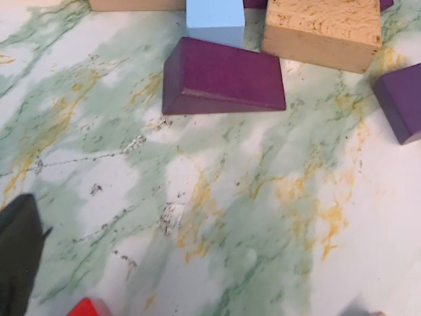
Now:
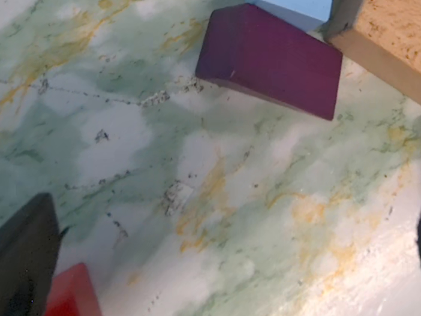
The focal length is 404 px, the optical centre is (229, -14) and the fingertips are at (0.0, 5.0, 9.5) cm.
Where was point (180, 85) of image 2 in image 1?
[152, 126]
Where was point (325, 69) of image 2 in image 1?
[266, 71]
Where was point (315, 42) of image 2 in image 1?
[252, 53]
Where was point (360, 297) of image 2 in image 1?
[358, 246]
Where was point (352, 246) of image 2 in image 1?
[337, 205]
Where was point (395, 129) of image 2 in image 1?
[342, 98]
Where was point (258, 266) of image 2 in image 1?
[260, 251]
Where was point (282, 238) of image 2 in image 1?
[274, 219]
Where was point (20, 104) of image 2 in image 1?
[22, 187]
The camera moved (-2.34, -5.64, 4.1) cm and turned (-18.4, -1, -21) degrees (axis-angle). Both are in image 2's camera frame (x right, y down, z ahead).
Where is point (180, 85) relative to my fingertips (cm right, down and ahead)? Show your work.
Match in image 1: (152, 126)
Lens distortion: small
Corrected for the turn = (152, 126) rotated by (18.4, 1, 21) degrees = (143, -40)
Disparity in y = -40 - 85 = -125 px
Pixels from centre = -40 - (-14) = -26 px
Depth = (focal length · move down - pixels from centre · move ahead) / disparity = (404 · (-5.64) - (-26) · 4.1) / (-125) = (-2278.56 - (-106.6)) / (-125) = -2171.96 / (-125) = 17.4 cm
Right of the camera ≈ -2.1 cm
Down from the camera ≈ 4.0 cm
From the fingertips = (right, down, depth) - fingertips = (-2.1, 4.0, 17.4) - (0.0, 5.0, 9.5) = (-2.1, -1.0, 7.9) cm
Between the fingers? no
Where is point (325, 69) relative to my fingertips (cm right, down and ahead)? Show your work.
Match in image 1: (266, 71)
Lens distortion: small
Corrected for the turn = (266, 71) rotated by (18.4, 1, 21) degrees = (263, -49)
Disparity in y = -49 - 69 = -118 px
Pixels from centre = -49 - (-14) = -35 px
Depth = (focal length · move down - pixels from centre · move ahead) / disparity = (404 · (-5.64) - (-35) · 4.1) / (-118) = (-2278.56 - (-143.5)) / (-118) = -2135.06 / (-118) = 18.1 cm
Right of the camera ≈ 4.3 cm
Down from the camera ≈ 3.5 cm
From the fingertips = (right, down, depth) - fingertips = (4.3, 3.5, 18.1) - (0.0, 5.0, 9.5) = (4.3, -1.5, 8.6) cm
Between the fingers? no
